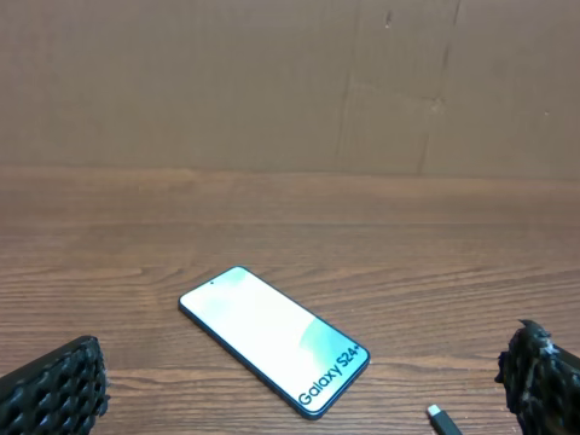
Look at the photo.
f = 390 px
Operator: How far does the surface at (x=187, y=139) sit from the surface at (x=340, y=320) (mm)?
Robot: 371 mm
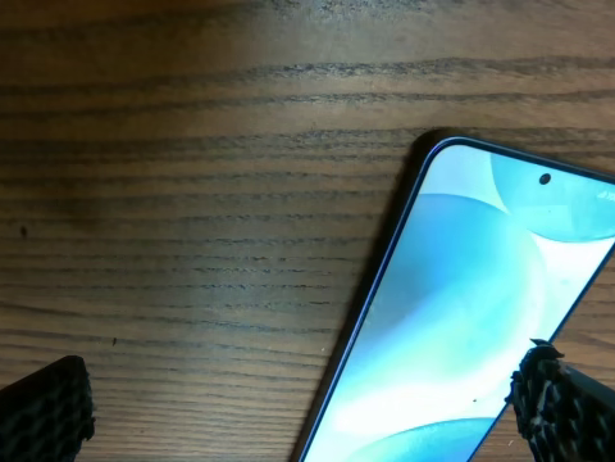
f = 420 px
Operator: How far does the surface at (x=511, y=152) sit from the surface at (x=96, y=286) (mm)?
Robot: 125 mm
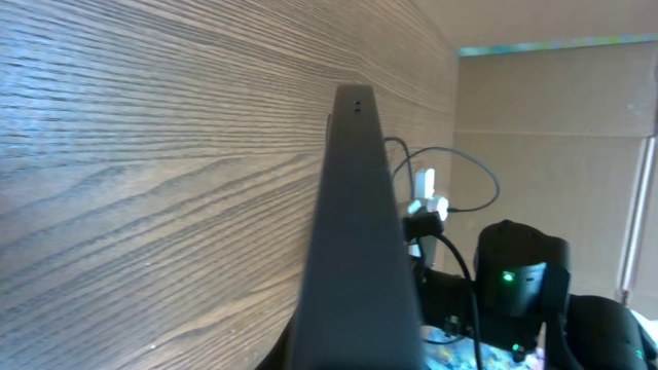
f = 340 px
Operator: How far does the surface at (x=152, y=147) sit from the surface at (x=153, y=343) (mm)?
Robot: 132 mm
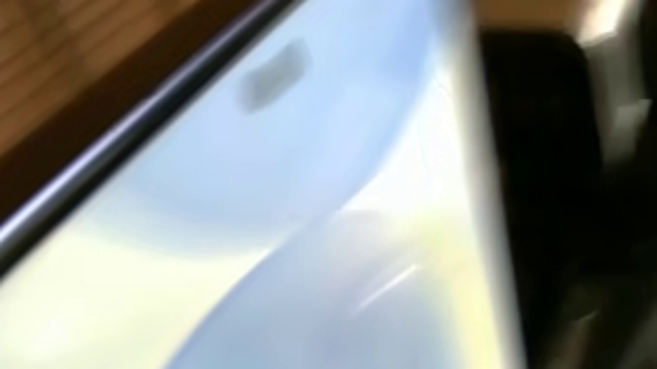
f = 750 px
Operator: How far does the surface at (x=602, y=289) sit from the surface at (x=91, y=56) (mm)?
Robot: 284 mm
